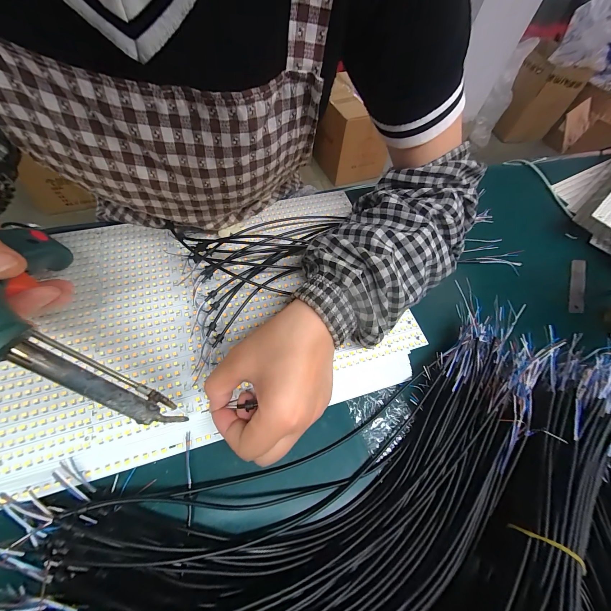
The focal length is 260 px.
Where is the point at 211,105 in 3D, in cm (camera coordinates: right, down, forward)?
(-6.4, -13.5, 17.3)

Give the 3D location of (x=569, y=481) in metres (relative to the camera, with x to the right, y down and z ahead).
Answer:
(0.176, 0.118, 0.171)

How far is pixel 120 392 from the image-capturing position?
0.162 meters

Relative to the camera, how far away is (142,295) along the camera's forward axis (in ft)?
0.851

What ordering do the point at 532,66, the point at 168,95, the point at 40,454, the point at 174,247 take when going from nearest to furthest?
the point at 168,95 < the point at 40,454 < the point at 174,247 < the point at 532,66

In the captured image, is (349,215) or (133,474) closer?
(133,474)

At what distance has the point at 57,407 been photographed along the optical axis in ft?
0.674

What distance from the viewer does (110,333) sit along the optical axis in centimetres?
23.8

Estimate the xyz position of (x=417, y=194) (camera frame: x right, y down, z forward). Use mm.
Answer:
(108, -107, 248)

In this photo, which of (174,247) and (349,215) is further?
(349,215)

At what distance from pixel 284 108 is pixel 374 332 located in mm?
187

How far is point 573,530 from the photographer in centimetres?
15.7

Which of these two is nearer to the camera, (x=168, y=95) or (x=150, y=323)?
(x=168, y=95)

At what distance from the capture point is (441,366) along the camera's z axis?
0.251m

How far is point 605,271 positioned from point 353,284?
1.247 ft

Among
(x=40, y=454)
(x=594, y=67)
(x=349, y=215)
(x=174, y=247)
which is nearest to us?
(x=40, y=454)

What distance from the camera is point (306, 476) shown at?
0.213 meters

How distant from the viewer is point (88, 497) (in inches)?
7.44

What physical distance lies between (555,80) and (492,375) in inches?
88.13

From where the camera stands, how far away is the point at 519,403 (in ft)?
0.684

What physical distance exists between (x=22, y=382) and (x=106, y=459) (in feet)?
0.315

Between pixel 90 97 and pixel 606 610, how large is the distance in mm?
440

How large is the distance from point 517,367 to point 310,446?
7.65 inches
